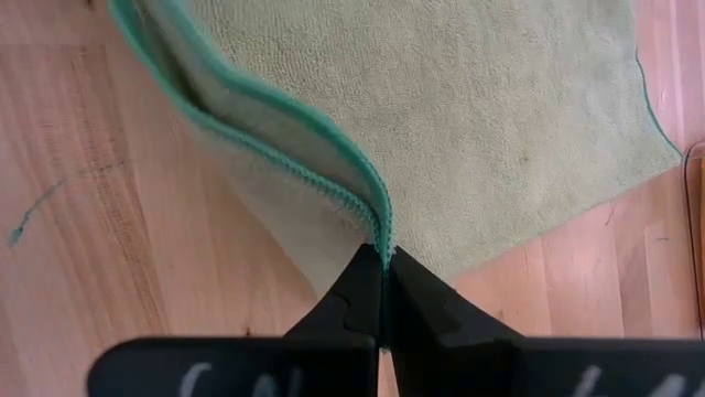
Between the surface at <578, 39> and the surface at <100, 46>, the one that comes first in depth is the surface at <100, 46>.
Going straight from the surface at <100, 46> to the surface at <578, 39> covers 31 cm.
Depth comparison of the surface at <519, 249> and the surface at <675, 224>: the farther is the surface at <675, 224>.
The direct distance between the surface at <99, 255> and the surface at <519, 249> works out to 24 cm.
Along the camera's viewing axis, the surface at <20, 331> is 13 cm out.
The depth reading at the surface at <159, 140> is 14 cm.
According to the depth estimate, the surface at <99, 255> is 14 cm from the camera.
